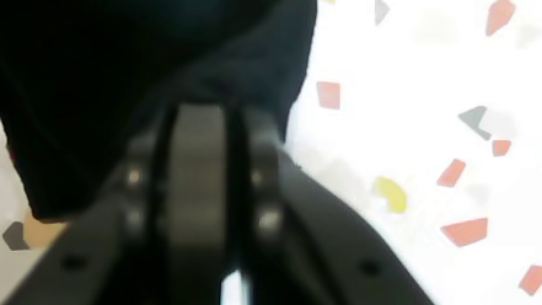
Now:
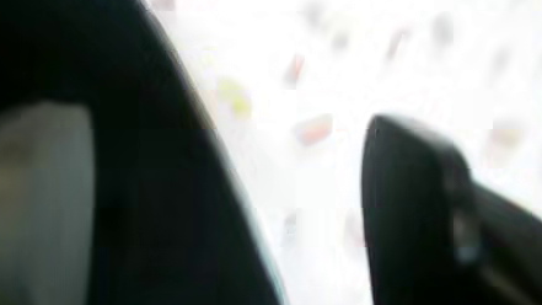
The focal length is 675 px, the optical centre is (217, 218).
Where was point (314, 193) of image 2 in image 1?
[465, 296]
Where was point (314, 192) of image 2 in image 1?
[465, 295]
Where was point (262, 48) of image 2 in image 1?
[423, 149]
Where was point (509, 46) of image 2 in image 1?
out of view
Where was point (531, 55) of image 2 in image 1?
out of view
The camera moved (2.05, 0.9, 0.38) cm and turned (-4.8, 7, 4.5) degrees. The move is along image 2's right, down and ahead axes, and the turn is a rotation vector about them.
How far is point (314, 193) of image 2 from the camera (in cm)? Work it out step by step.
Same point in image 1: (465, 296)
Lens distortion: small
Corrected for the turn = (465, 296) rotated by (4.8, -7, -4.5) degrees = (377, 222)
Disparity in x = 377 − 314 = 63 px
Pixels from centre = 377 − 217 = 160 px
Depth = (focal length × move right − pixels from centre × move ahead) ÷ disparity = (675 × 2.05 − 160 × 0.38) ÷ 63 = (1383.75 − 60.8) ÷ 63 = 1322.95 ÷ 63 = 21.0 cm
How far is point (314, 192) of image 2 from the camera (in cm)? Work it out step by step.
Same point in image 1: (465, 295)
Lens distortion: small
Corrected for the turn = (465, 295) rotated by (4.8, -7, -4.5) degrees = (377, 221)
Disparity in x = 377 − 314 = 63 px
Pixels from centre = 377 − 217 = 160 px
Depth = (focal length × move right − pixels from centre × move ahead) ÷ disparity = (675 × 2.05 − 160 × 0.38) ÷ 63 = (1383.75 − 60.8) ÷ 63 = 1322.95 ÷ 63 = 21.0 cm
